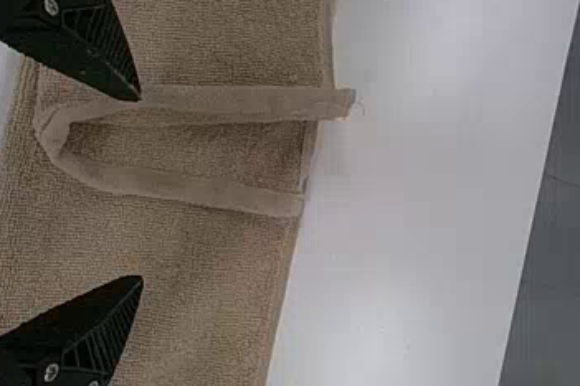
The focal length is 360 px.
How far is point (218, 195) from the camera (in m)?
0.216
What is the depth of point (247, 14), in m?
0.216
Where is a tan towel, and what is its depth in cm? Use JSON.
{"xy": [149, 188], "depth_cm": 20.9}
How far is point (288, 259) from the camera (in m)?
0.240
